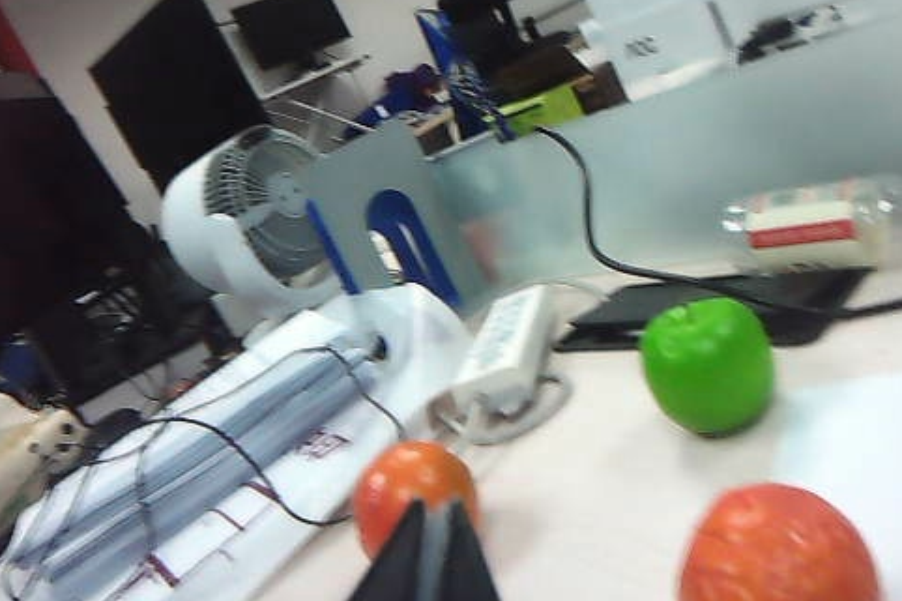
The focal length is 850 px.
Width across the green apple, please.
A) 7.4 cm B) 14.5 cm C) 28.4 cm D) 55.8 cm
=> A
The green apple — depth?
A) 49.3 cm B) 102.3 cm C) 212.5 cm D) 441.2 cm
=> A
